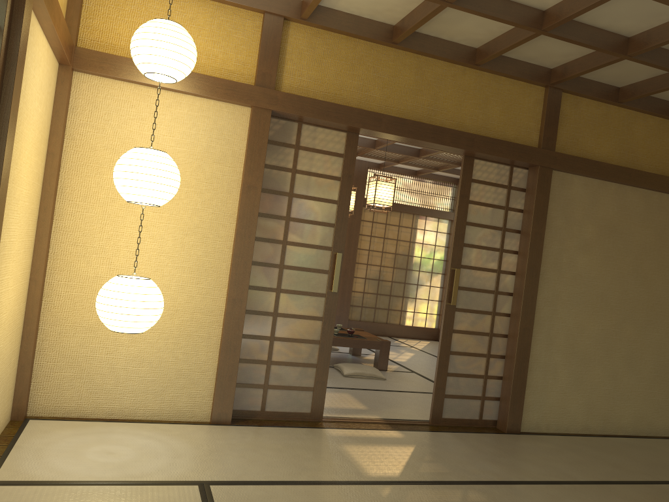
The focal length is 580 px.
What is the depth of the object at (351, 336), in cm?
697.2
